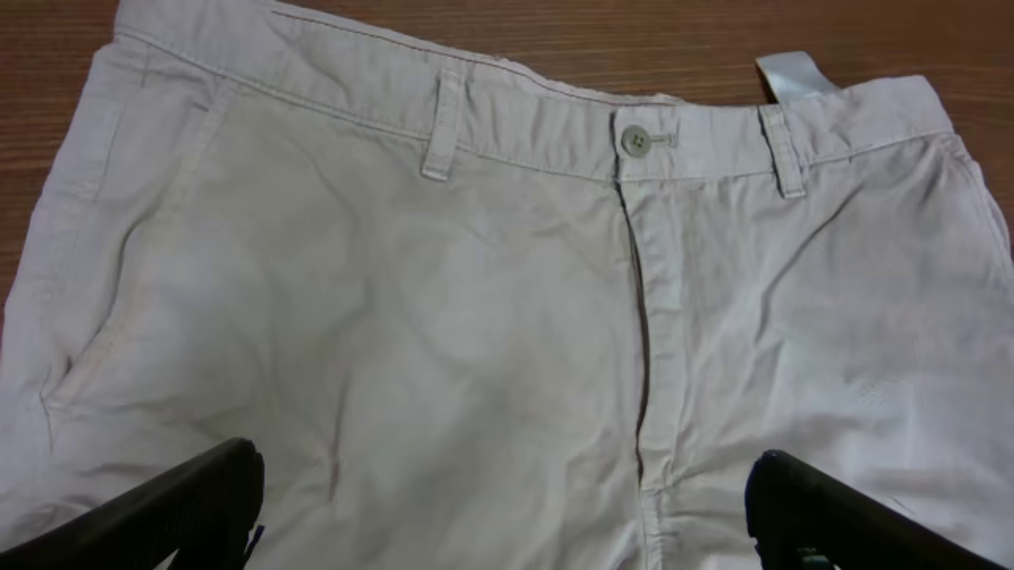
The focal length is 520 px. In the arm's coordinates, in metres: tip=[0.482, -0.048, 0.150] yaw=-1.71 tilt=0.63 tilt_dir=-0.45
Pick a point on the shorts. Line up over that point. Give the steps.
Shorts: pixel (523, 292)
Going straight down, the gripper lands at: (437, 402)
Error right in the picture ≈ 0.041 m
Error up in the picture ≈ 0.053 m
Picture right, in the arm's axes = (cos(yaw), sin(yaw)) = (cos(-1.71), sin(-1.71)) = (-0.139, -0.990)
Picture up, in the arm's axes = (-sin(yaw), cos(yaw)) = (0.990, -0.139)
Move = error right · picture right + error up · picture up = 0.041 · (-0.139, -0.990) + 0.053 · (0.990, -0.139) = (0.047, -0.048) m
Target = tip + move = (0.482, -0.048) + (0.047, -0.048) = (0.529, -0.096) m
Distance to move = √(0.047² + (-0.048)²) = 0.067 m
Lined up before the move (within 0.02 m)? 0.067 ≥ 0.02, so no
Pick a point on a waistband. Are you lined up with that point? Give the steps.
Waistband: pixel (333, 64)
Going straight down, the gripper lands at: (437, 402)
Error right in the picture ≈ -0.055 m
Error up in the picture ≈ 0.165 m
Picture right, in the arm's axes = (cos(yaw), sin(yaw)) = (cos(-1.71), sin(-1.71)) = (-0.139, -0.990)
Picture up, in the arm's axes = (-sin(yaw), cos(yaw)) = (0.990, -0.139)
Move = error right · picture right + error up · picture up = -0.055 · (-0.139, -0.990) + 0.165 · (0.990, -0.139) = (0.171, 0.032) m
Target = tip + move = (0.482, -0.048) + (0.171, 0.032) = (0.653, -0.016) m
Distance to move = √(0.171² + 0.032²) = 0.174 m
Lined up (within 0.02 m)? 0.174 ≥ 0.02, so no
